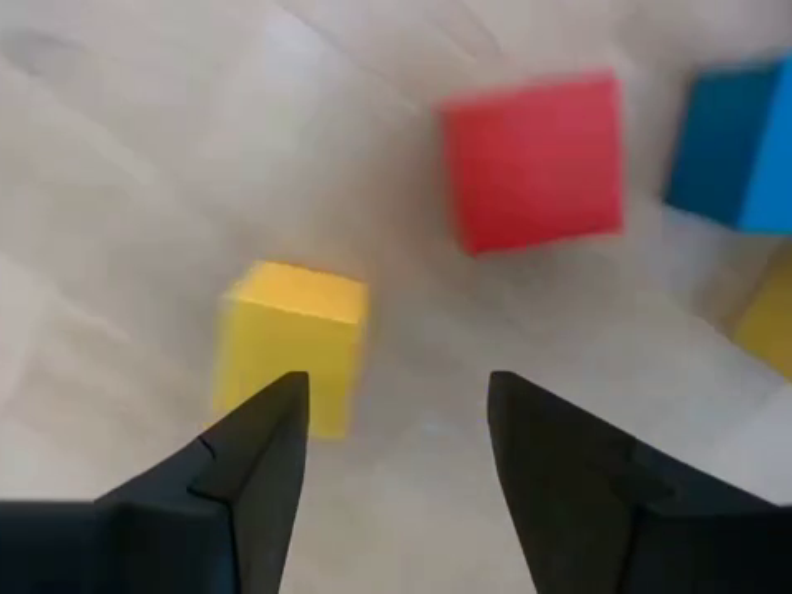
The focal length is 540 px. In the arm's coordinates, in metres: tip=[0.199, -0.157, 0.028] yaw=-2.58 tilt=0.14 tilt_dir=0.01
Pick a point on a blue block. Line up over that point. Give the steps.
Blue block: at (784, 141)
Going straight down, the gripper lands at: (402, 332)
Error right in the image ≈ 0.066 m
Error up in the image ≈ 0.050 m
Image right, in the arm's axes = (cos(yaw), sin(yaw)) = (cos(-2.58), sin(-2.58)) = (-0.846, -0.533)
Image up, in the arm's axes = (-sin(yaw), cos(yaw)) = (0.533, -0.846)
Move = error right * image right + error up * image up = 0.066 * (-0.846, -0.533) + 0.050 * (0.533, -0.846) = (-0.029, -0.077) m
New position = tip + move = (0.199, -0.157) + (-0.029, -0.077) = (0.170, -0.234) m
Distance to move = sqrt((-0.029)^2 + (-0.077)^2) = 0.082 m
Lined up before the move (within 0.02 m)? 0.082 >= 0.02, so no
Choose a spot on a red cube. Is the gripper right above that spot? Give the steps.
Red cube: at (535, 157)
Going straight down, the gripper lands at: (402, 332)
Error right in the image ≈ 0.023 m
Error up in the image ≈ 0.047 m
Image right, in the arm's axes = (cos(yaw), sin(yaw)) = (cos(-2.58), sin(-2.58)) = (-0.846, -0.533)
Image up, in the arm's axes = (-sin(yaw), cos(yaw)) = (0.533, -0.846)
Move = error right * image right + error up * image up = 0.023 * (-0.846, -0.533) + 0.047 * (0.533, -0.846) = (0.006, -0.052) m
New position = tip + move = (0.199, -0.157) + (0.006, -0.052) = (0.205, -0.209) m
Distance to move = sqrt(0.006^2 + (-0.052)^2) = 0.052 m
Lined up (within 0.02 m)? 0.052 >= 0.02, so no
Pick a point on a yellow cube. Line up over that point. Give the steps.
Yellow cube: at (294, 337)
Going straight down, the gripper lands at: (402, 332)
Error right in the image ≈ -0.023 m
Error up in the image ≈ 0.009 m
Image right, in the arm's axes = (cos(yaw), sin(yaw)) = (cos(-2.58), sin(-2.58)) = (-0.846, -0.533)
Image up, in the arm's axes = (-sin(yaw), cos(yaw)) = (0.533, -0.846)
Move = error right * image right + error up * image up = -0.023 * (-0.846, -0.533) + 0.009 * (0.533, -0.846) = (0.024, 0.005) m
New position = tip + move = (0.199, -0.157) + (0.024, 0.005) = (0.223, -0.152) m
Distance to move = sqrt(0.024^2 + 0.005^2) = 0.025 m
Lined up before the move (within 0.02 m)? 0.025 >= 0.02, so no
